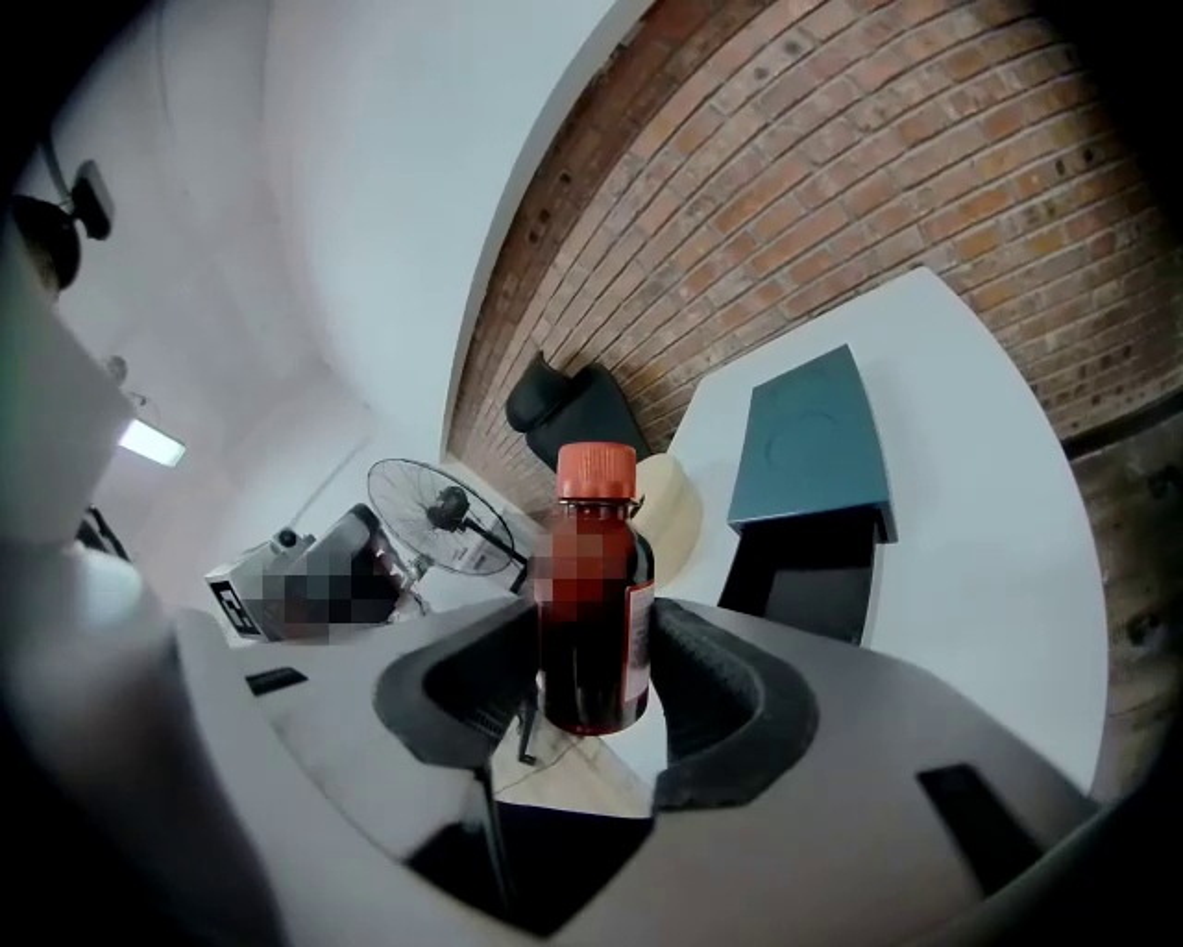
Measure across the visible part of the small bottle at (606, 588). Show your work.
Actual span ~ 4.2 cm
Opposite edges: (533, 588), (651, 588)
Span in pixels = 651 - 533 = 118 px
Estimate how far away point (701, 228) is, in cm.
48.7
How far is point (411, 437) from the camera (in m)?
2.404
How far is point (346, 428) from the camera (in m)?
2.287
